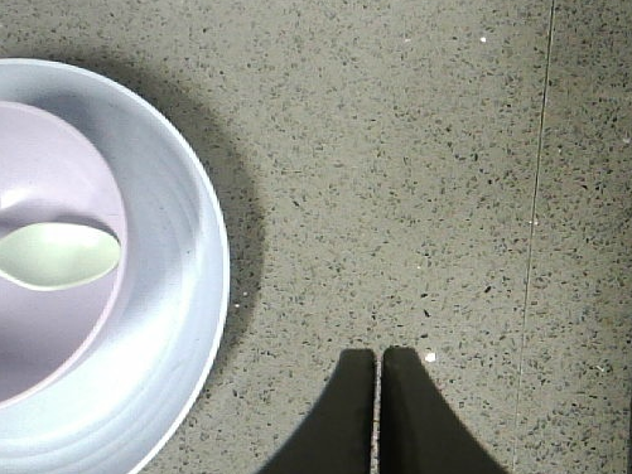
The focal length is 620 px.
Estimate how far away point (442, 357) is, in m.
0.307
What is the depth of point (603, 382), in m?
0.302
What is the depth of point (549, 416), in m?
0.300
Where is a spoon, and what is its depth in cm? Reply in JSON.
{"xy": [43, 255], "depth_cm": 30.8}
